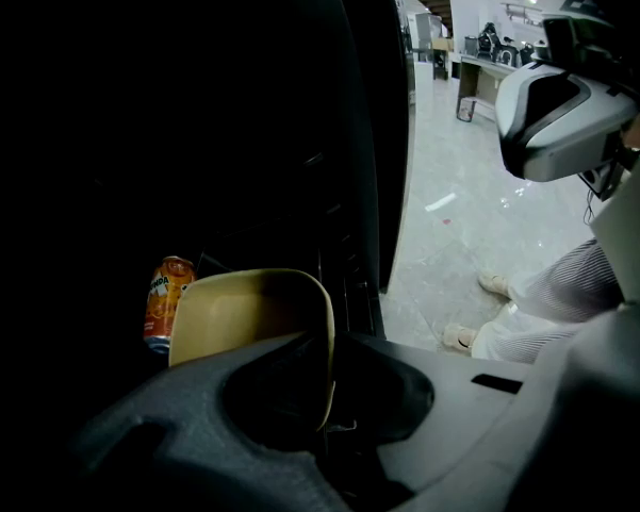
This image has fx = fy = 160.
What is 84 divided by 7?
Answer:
84 divided by 7 is 12.
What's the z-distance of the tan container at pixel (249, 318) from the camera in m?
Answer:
The depth is 0.142 m.
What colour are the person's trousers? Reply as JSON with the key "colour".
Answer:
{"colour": "white"}
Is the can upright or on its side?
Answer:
The can is upright.
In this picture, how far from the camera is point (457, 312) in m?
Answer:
It's about 0.520 m away.
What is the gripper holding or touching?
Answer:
It appears to be holding a tan, open container by its rim.
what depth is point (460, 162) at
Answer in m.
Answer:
Approximately 0.863 m.
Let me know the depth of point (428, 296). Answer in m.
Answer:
It's about 0.592 m away.
